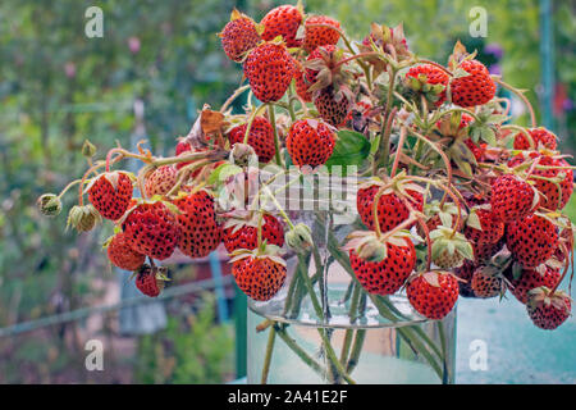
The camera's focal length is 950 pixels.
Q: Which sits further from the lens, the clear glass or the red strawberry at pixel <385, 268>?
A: Probably the clear glass.
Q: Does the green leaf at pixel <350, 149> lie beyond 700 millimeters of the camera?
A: No.
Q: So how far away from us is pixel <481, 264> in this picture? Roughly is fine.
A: It's 343 millimeters away.
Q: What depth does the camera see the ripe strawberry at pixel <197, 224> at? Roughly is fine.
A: I'd say 326 millimeters.
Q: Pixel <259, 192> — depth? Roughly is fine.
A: Around 323 millimeters.
